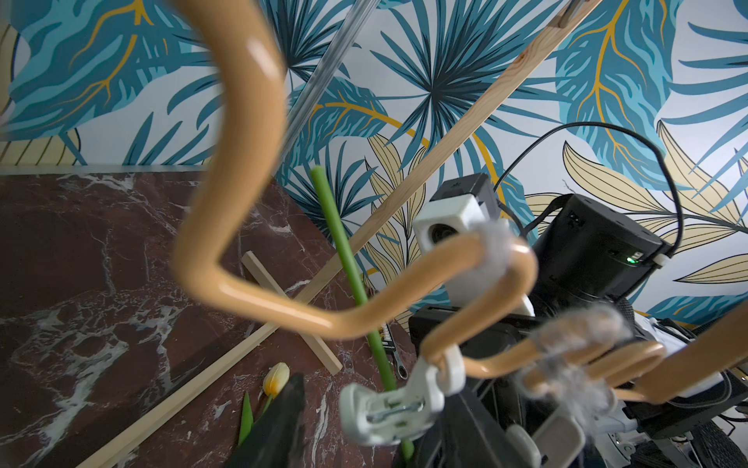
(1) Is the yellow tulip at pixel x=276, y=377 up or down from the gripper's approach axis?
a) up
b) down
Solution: b
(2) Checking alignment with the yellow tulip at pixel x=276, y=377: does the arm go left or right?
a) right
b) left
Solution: b
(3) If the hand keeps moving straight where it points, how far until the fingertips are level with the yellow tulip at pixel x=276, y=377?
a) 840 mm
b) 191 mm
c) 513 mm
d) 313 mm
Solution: b
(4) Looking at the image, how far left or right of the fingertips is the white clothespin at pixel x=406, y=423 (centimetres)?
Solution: Right 1.1 cm.
